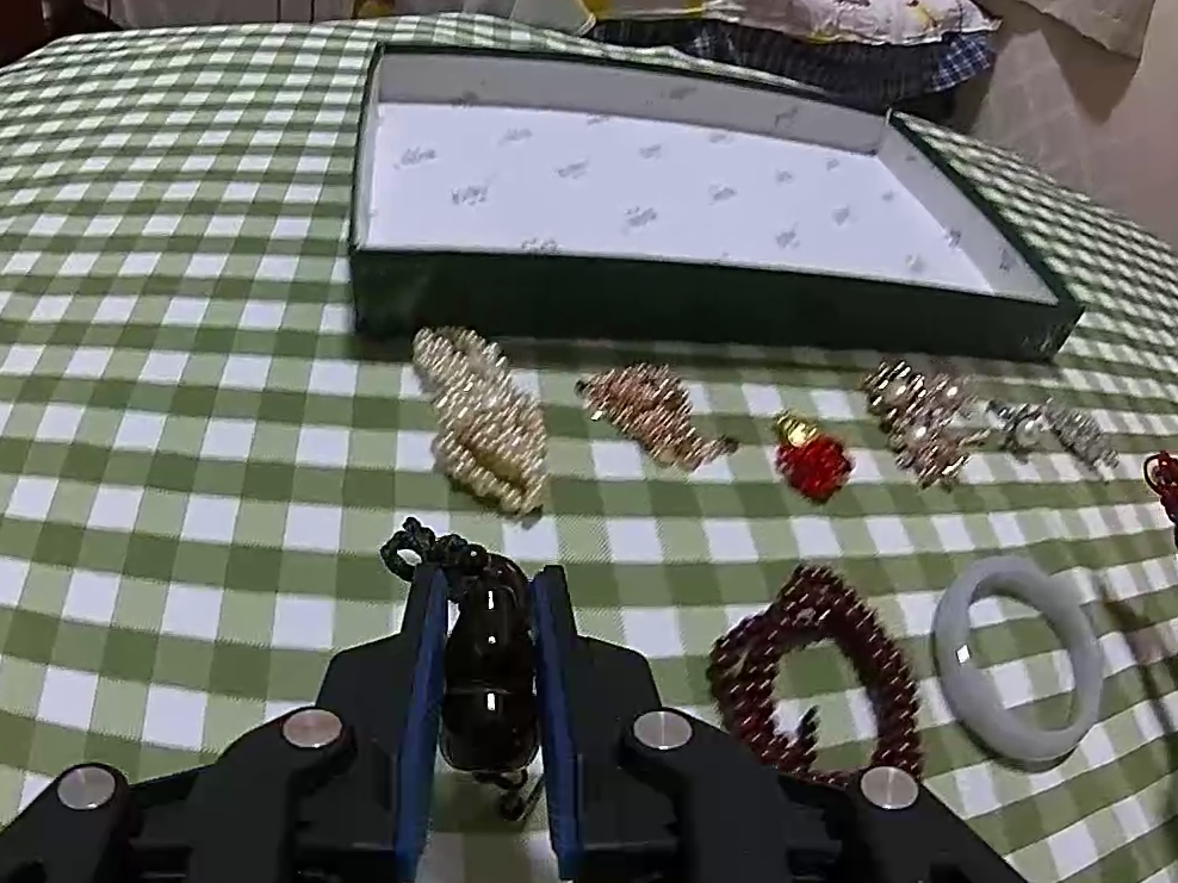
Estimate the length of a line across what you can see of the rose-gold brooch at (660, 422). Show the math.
Physical size ~ 4.3 cm
Edges: (608, 370), (701, 464)
Size in the image = sqrt((701 - 608)**2 + (464 - 370)**2) = 132 px
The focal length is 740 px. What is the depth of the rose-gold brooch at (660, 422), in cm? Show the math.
Depth = focal length * physical size / size in the image = 740 * 4.3 / 132 = 24.1 cm
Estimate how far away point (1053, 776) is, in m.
0.146
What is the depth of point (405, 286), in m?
0.229
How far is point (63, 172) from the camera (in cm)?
31.3
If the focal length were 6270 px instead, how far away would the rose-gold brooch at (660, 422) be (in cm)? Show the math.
Depth = focal length * physical size / size in the image = 6270 * 4.3 / 132 = 204.2 cm
